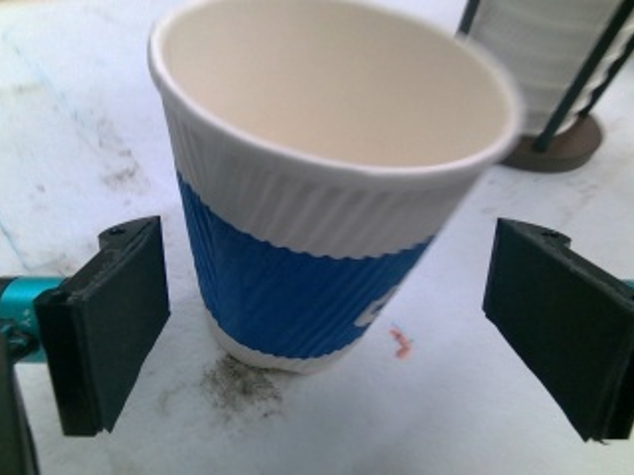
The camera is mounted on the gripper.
Q1. How far away from the viewer does the cup @ column 323, row 198 sit? No need to be exact. Don't use digits.
A1. Seventy-two millimetres.

Q2. How far away from the viewer does pixel column 175, row 214 sit? No need to be exact. Don't use digits.
A2. One hundred eighty millimetres.

Q3. How far away from the viewer does pixel column 300, row 418 sit? No need to be exact. Don't use digits.
A3. One hundred thirty-one millimetres.

Q4. How far away from the viewer does pixel column 589, row 234 sit? No need to be exact. Don't use digits.
A4. Two hundred fourteen millimetres.

